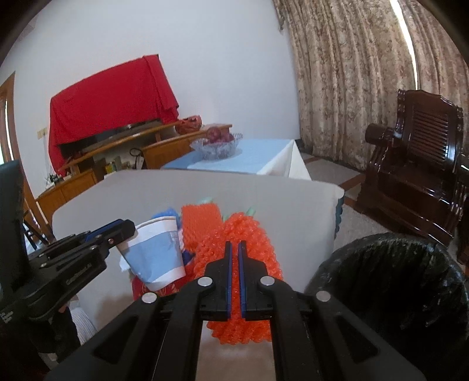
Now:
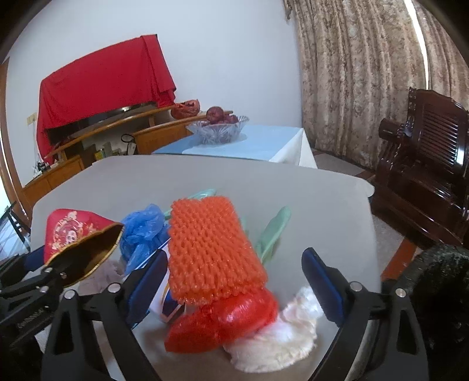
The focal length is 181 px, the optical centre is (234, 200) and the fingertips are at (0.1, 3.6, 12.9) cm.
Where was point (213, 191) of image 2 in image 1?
[210, 198]
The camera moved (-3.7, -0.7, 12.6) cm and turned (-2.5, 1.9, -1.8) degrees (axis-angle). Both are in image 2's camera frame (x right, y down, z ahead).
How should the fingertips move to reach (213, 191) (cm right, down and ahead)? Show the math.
In image 1: (210, 198)
Lens distortion: small
Corrected for the turn = (210, 198) rotated by (2.5, -1.9, 1.8) degrees = (204, 189)
Shift in x = 204 - 213 = -9 px, too small to triangulate
Estimated depth ≈ 32.0 cm
Right of the camera = (x - centre x) × depth / focal length = (213 - 234) × 32.0 / 181 = -3.7 cm
Down from the camera = (y - centre y) × depth / focal length = (191 - 200) × 32.0 / 181 = -1.6 cm
From the fingertips = (right, down, depth) - fingertips = (-3.7, -1.6, 32.0) - (0.1, 3.6, 12.9) = (-3.8, -5.2, 19.1) cm
Between the fingers? no
